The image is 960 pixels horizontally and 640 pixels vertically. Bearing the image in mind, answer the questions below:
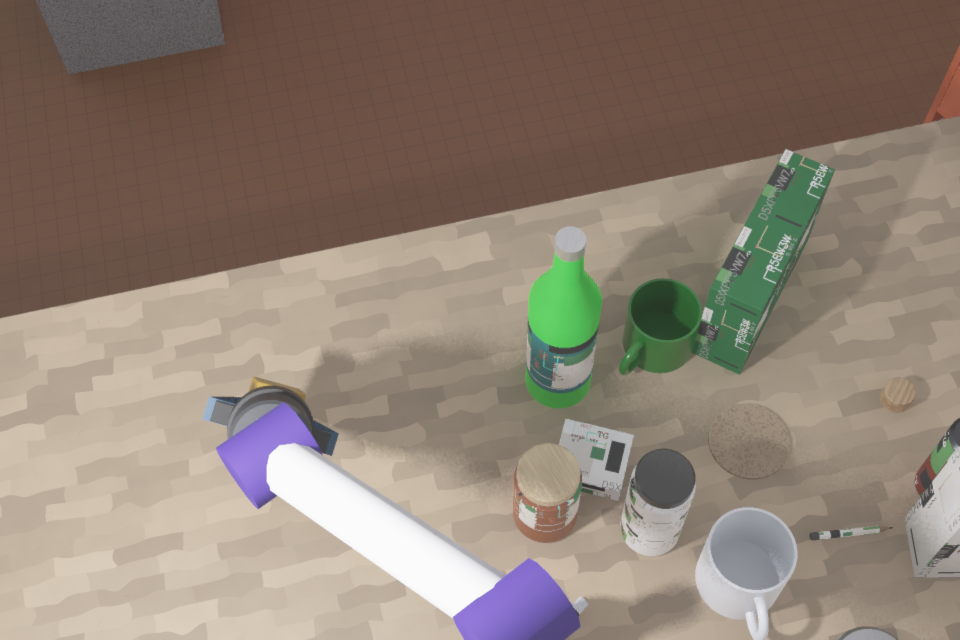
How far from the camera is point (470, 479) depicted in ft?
4.778

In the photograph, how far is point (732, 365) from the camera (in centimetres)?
150.5

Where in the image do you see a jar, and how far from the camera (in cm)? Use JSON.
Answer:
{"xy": [546, 492], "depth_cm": 131.8}

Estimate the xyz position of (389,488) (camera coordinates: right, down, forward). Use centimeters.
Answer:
(-10.1, 18.8, 145.2)

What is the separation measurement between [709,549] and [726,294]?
0.892 ft

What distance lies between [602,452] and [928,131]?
0.638m

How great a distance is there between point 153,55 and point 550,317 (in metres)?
1.878

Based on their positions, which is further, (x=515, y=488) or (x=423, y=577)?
(x=515, y=488)

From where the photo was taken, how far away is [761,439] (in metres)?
1.471

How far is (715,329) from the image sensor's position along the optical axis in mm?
1460

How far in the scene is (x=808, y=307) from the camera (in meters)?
1.558

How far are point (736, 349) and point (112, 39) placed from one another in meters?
1.873

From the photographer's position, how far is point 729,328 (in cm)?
144.3

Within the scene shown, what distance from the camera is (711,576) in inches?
52.16

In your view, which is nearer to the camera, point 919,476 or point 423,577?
point 423,577

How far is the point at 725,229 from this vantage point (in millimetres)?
1613

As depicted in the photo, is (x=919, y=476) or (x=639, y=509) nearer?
(x=639, y=509)

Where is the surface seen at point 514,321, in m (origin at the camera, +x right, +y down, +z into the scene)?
(0.041, 0.002, 1.553)
